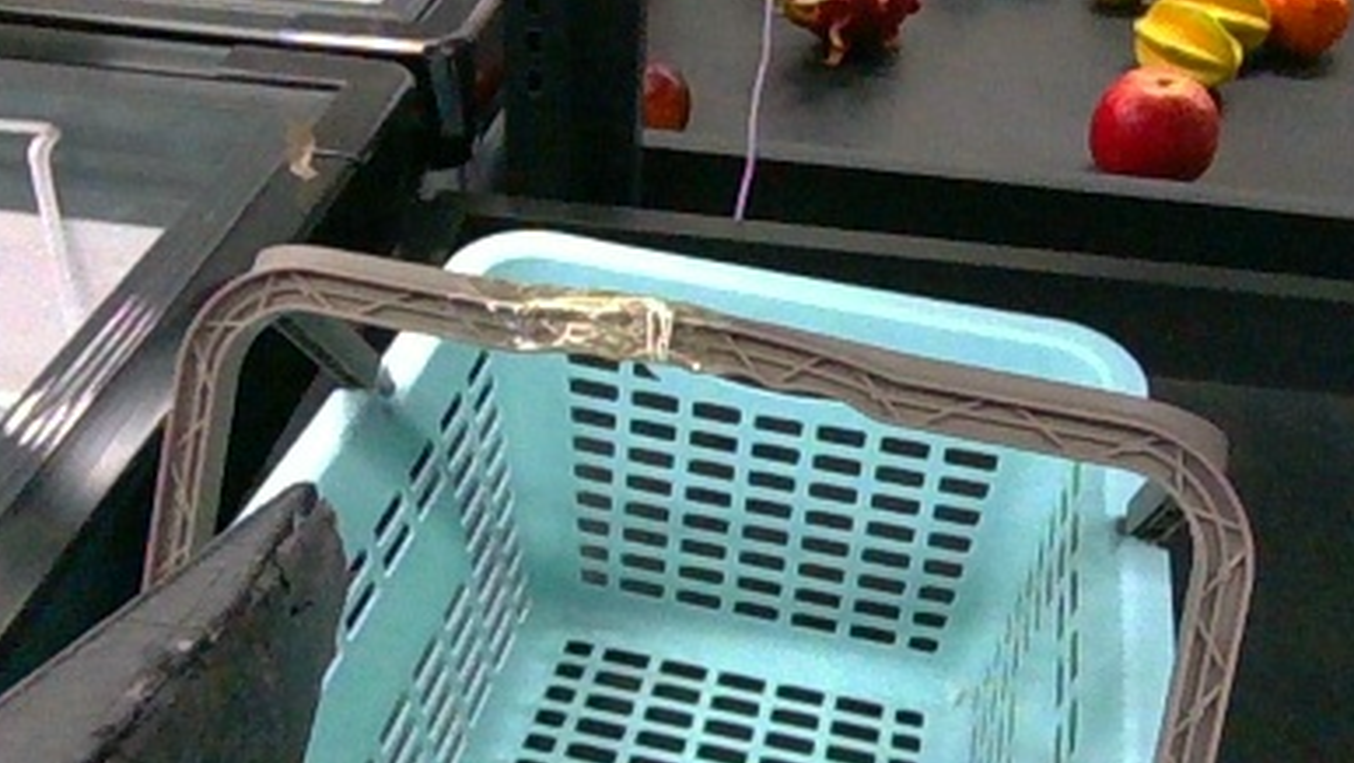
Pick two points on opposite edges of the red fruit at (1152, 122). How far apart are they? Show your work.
Real span ≈ 9.3 cm
Endpoints: (1094, 116), (1219, 129)
Apparent span = √((1219 - 1094)² + (129 - 116)²) = 126 px
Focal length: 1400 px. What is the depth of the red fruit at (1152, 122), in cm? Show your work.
Depth = focal length · real span / apparent span = 1400 · 9.3 / 126 = 103.3 cm
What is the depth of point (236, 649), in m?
0.08
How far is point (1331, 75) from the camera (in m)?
1.28
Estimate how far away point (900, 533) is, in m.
0.63
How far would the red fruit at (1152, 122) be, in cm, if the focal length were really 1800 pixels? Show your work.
Depth = focal length · real span / apparent span = 1800 · 9.3 / 126 = 132.9 cm
